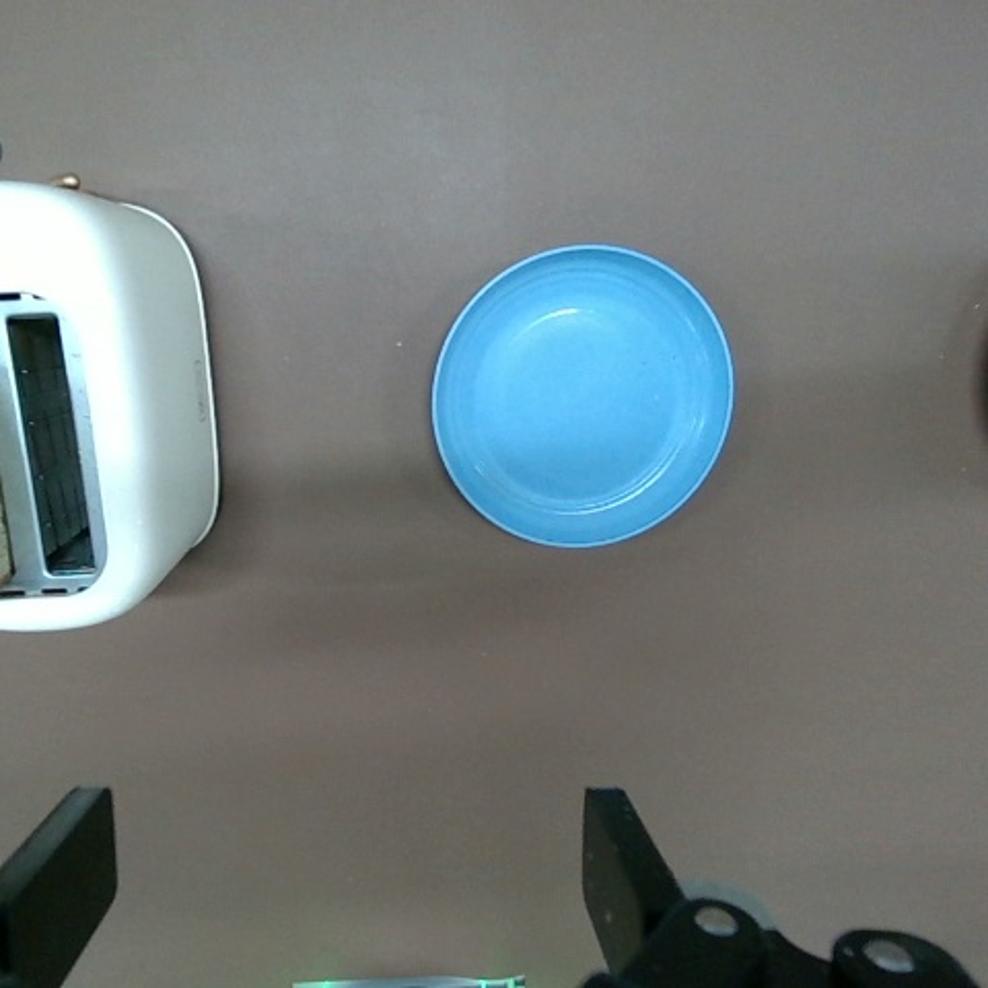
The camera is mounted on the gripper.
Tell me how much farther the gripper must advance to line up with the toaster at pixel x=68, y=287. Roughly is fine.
22 centimetres
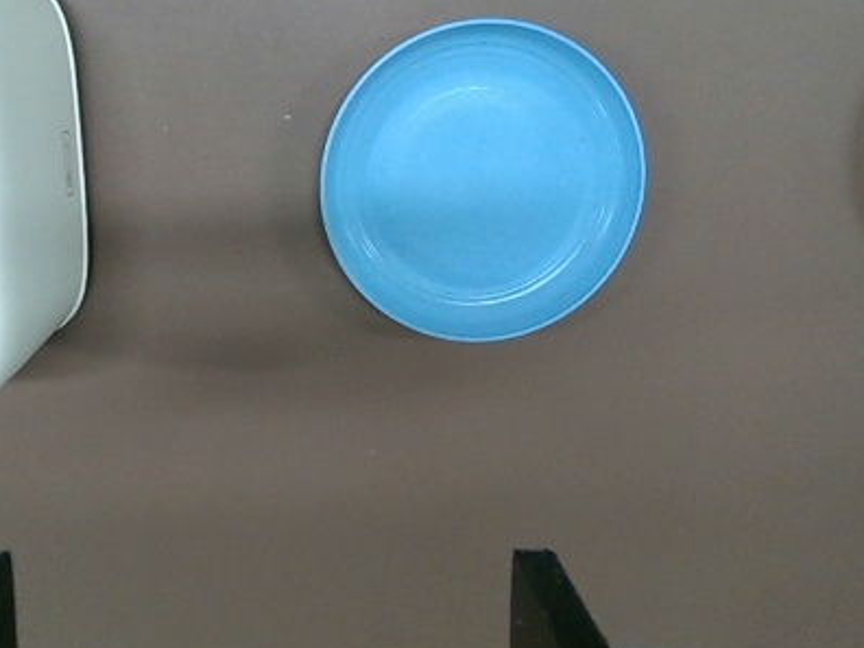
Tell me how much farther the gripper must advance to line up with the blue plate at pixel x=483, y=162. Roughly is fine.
37 centimetres
